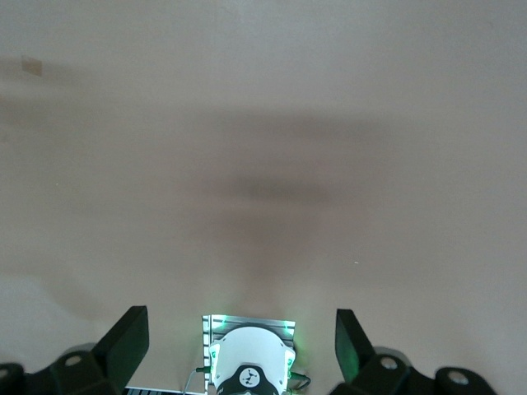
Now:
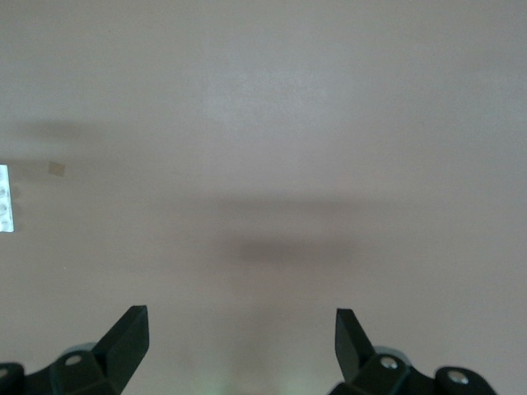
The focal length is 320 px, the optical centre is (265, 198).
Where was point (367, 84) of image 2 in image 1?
out of view
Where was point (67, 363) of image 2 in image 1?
on the gripper
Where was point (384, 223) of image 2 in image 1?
[418, 149]
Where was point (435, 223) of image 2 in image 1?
[476, 152]
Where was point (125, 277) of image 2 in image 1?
[124, 197]
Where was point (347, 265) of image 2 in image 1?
[369, 194]
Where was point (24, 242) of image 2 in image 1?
[6, 153]
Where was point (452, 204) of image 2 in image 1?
[502, 131]
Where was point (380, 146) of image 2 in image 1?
[429, 54]
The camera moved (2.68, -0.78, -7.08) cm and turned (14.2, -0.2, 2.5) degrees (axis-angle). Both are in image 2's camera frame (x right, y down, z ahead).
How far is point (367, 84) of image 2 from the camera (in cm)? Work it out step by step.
Same point in image 1: out of view, so can't triangulate
Estimated depth ≈ 53.0 cm
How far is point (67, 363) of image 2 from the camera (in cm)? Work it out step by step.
Same point in image 1: it moves with the camera, so can't triangulate
Estimated depth ≈ 10.6 cm
